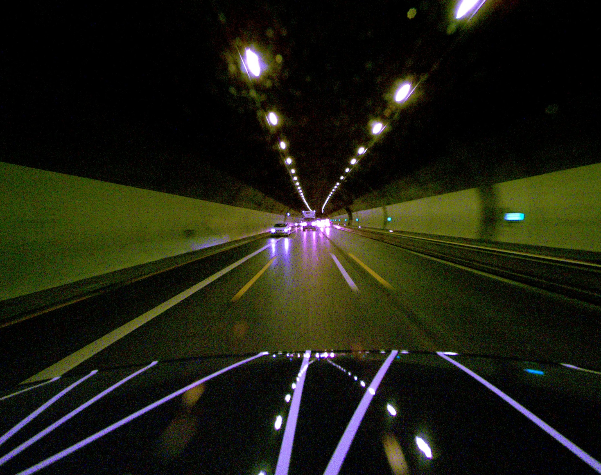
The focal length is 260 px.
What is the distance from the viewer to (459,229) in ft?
54.7

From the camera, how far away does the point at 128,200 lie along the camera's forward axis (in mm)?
9610

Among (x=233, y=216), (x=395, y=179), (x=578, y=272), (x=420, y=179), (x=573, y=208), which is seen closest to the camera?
(x=578, y=272)

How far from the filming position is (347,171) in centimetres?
3140

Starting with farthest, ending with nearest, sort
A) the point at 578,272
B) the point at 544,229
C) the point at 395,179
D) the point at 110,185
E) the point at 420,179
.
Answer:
the point at 395,179 > the point at 420,179 > the point at 544,229 > the point at 110,185 > the point at 578,272

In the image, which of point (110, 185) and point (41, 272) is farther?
point (110, 185)

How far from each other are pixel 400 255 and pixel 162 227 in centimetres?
1101

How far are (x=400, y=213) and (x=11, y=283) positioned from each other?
28.3 metres

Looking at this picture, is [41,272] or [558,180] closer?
[41,272]

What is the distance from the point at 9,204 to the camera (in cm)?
599

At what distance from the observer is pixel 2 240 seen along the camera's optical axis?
235 inches

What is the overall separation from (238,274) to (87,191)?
5.12 metres

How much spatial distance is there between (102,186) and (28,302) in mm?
3803

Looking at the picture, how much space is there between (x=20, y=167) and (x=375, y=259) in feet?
35.5

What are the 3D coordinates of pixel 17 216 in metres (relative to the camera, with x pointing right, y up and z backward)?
(-6.59, 0.51, -6.20)

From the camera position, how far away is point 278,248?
16018 millimetres

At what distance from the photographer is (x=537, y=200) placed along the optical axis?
35.4ft

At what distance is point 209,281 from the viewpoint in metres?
7.67

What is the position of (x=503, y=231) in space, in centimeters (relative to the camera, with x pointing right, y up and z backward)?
(1047, 32, -1276)

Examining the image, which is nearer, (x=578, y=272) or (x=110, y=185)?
(x=578, y=272)

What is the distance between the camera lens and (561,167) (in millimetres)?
9276

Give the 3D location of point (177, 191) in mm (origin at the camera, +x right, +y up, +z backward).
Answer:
(-5955, 2253, -12617)

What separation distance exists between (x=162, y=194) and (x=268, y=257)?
547 centimetres
